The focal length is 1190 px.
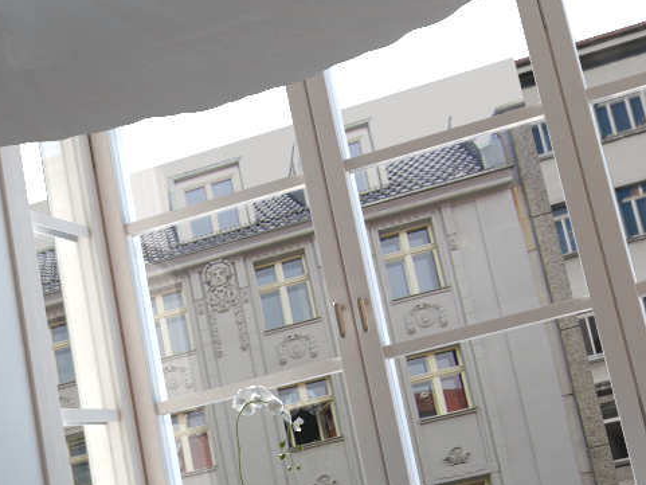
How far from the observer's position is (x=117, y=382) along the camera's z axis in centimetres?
336

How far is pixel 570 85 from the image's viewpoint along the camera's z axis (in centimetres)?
310

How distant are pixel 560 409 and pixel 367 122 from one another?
59.0 ft

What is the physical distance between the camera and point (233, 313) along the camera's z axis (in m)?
64.9

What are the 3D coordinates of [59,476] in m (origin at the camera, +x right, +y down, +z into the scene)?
(-0.64, 0.57, 2.95)

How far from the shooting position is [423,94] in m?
61.7

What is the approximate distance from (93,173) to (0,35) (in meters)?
2.50

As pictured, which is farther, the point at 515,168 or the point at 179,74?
the point at 515,168

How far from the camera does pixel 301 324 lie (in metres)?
63.7

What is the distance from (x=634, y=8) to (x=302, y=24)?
27877 mm

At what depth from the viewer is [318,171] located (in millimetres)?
3308

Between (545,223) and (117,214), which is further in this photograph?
(545,223)

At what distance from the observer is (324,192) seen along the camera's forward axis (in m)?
3.29

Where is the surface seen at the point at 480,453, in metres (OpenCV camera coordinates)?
(7.90, 10.59, 59.26)

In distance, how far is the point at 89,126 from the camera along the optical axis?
136 centimetres

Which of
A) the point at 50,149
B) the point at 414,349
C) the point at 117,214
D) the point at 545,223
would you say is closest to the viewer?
the point at 414,349

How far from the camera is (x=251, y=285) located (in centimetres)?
6472

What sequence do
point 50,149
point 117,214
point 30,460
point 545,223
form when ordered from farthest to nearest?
point 545,223, point 50,149, point 117,214, point 30,460

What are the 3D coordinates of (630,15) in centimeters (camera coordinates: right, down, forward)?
(723, -534, 2759)

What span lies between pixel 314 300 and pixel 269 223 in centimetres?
491

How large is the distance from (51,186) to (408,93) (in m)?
28.1

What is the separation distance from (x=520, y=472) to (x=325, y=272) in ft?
187

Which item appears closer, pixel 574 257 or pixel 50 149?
pixel 50 149
